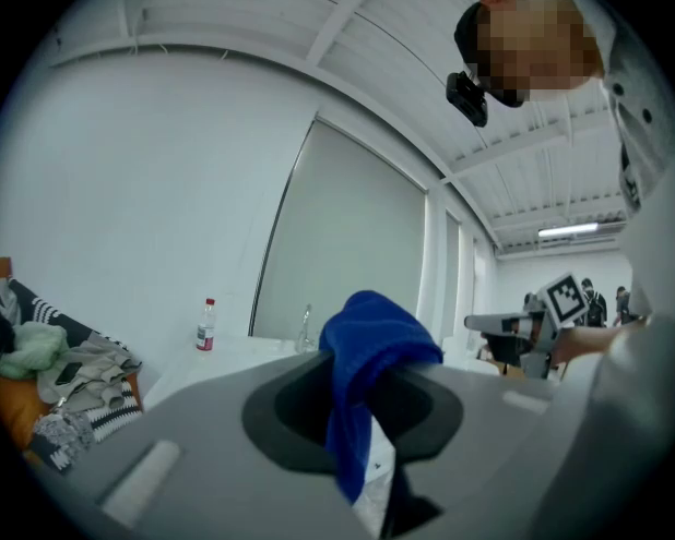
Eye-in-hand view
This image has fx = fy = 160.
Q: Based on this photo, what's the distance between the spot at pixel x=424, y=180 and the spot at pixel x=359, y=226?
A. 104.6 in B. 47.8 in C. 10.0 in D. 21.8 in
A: B
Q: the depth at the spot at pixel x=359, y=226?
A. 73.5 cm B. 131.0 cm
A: B
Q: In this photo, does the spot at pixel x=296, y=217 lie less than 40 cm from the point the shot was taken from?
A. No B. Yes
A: A
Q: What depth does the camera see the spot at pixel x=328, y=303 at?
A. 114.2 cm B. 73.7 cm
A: A
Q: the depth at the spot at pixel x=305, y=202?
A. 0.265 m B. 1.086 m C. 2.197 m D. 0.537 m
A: B
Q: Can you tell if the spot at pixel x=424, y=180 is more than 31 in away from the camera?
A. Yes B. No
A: A
